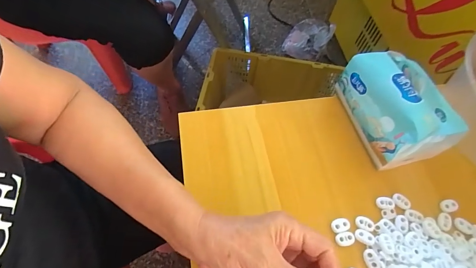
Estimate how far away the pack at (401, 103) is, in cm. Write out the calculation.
Endpoints: (370, 52), (428, 158)
Actual size: about 15.7 cm
Apparent size = sqrt((428 - 370)^2 + (158 - 52)^2) = 121 px
Focal length: about 280 px
Distance = focal length * actual size / apparent size = 280 * 15.7 / 121 = 36.3 cm
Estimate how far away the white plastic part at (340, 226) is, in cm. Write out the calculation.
Endpoints: (330, 225), (350, 225)
Actual size: about 2.4 cm
Apparent size = 350 - 330 = 20 px
Distance = focal length * actual size / apparent size = 280 * 2.4 / 20 = 33.6 cm
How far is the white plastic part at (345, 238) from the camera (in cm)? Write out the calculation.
Endpoints: (335, 239), (355, 239)
Actual size: about 2.4 cm
Apparent size = 355 - 335 = 20 px
Distance = focal length * actual size / apparent size = 280 * 2.4 / 20 = 33.6 cm
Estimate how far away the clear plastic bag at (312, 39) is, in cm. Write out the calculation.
Endpoints: (318, 19), (297, 59)
Actual size: about 18.3 cm
Apparent size = sqrt((318 - 297)^2 + (59 - 19)^2) = 45 px
Distance = focal length * actual size / apparent size = 280 * 18.3 / 45 = 113.9 cm
